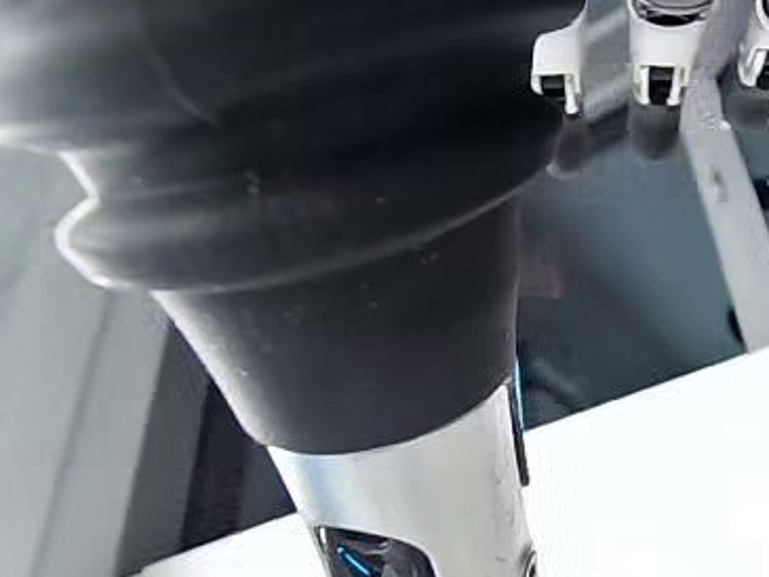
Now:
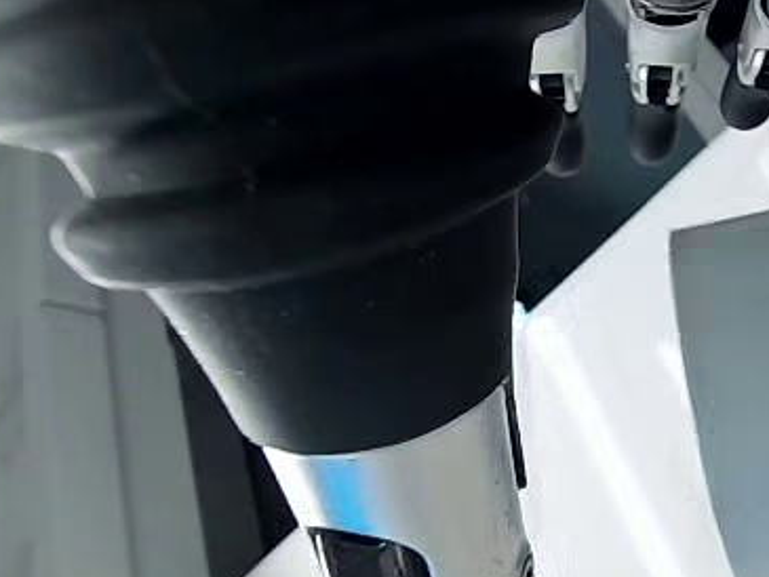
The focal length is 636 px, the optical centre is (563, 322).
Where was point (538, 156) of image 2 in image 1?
on the gripper
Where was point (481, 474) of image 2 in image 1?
on the gripper
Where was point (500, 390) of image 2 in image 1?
on the gripper
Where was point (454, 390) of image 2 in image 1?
on the gripper
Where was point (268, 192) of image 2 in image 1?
on the gripper
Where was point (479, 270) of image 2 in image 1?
on the gripper
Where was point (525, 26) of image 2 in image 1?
on the gripper
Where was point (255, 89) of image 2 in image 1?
on the gripper
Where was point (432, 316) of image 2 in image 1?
on the gripper
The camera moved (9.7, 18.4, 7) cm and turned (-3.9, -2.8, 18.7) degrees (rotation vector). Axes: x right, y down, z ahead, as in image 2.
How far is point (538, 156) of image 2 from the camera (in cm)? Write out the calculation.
Same point in image 1: it moves with the camera, so can't triangulate
Depth by eye ≈ 6.2 cm
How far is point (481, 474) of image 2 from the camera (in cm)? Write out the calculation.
Same point in image 1: it moves with the camera, so can't triangulate
Depth by eye ≈ 7.4 cm
